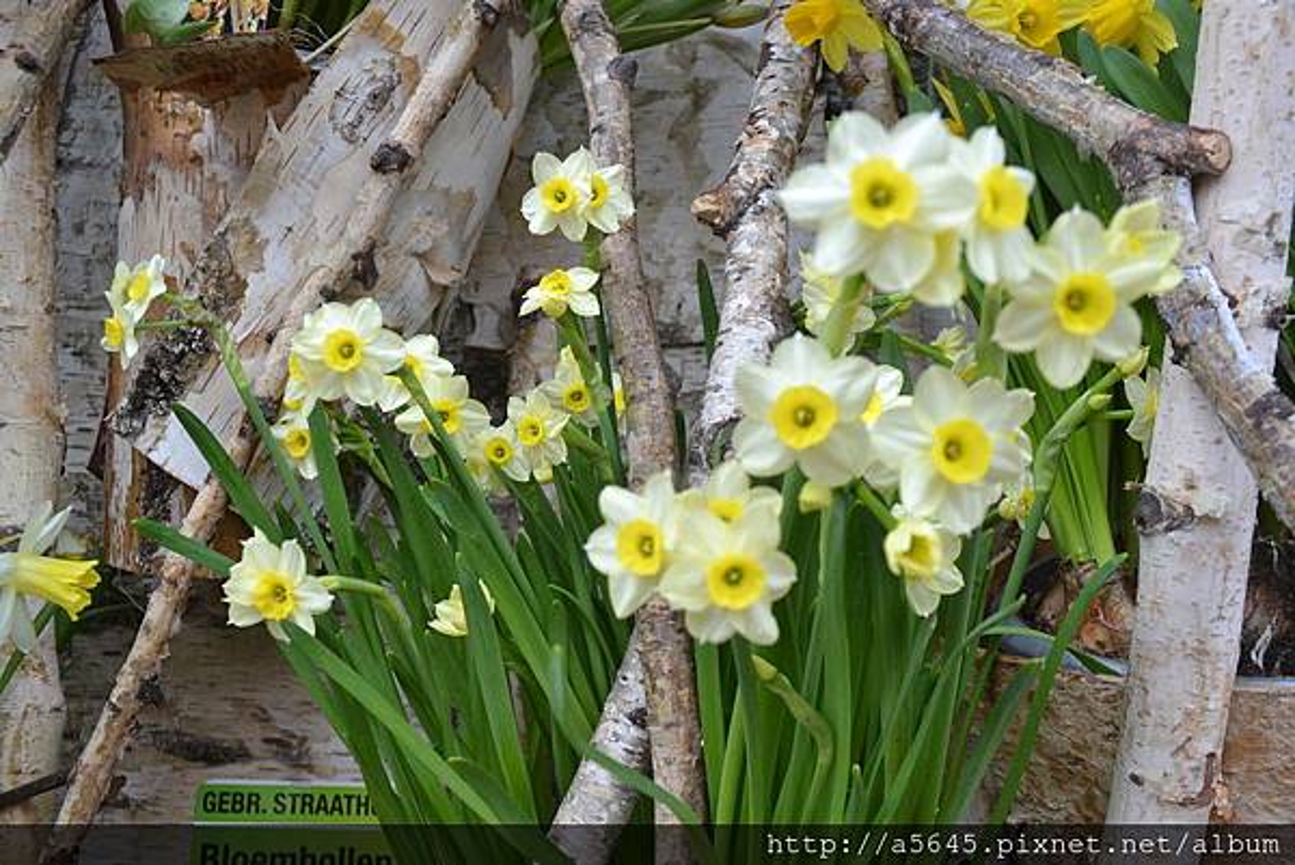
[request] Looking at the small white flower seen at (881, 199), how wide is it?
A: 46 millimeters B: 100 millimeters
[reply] A
